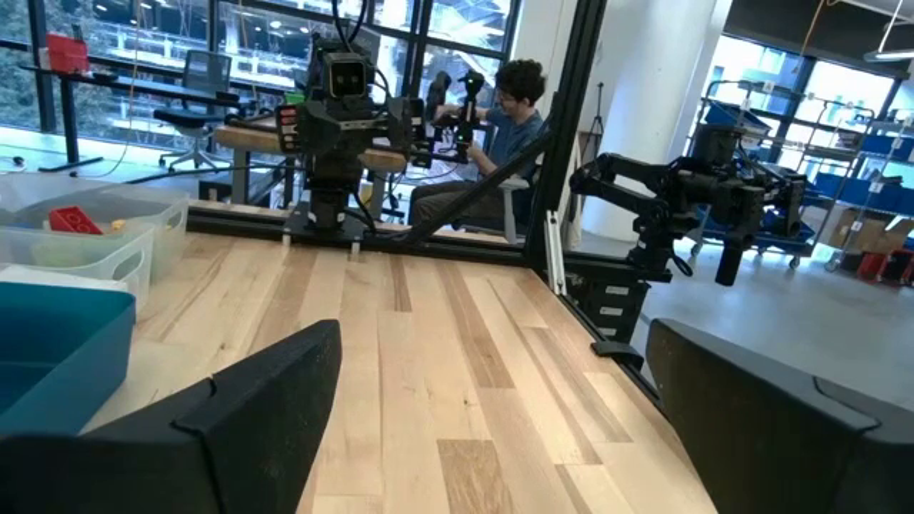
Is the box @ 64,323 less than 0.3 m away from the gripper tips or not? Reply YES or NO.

NO

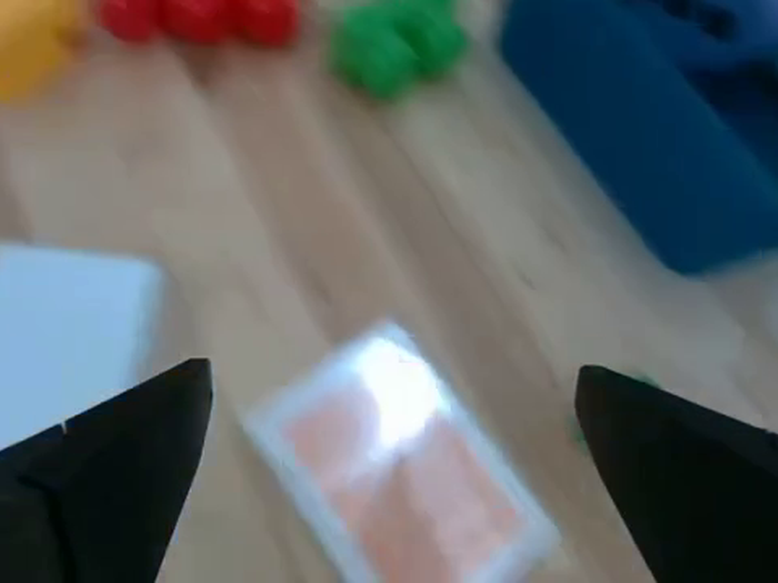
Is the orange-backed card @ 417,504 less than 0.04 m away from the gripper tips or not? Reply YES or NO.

NO

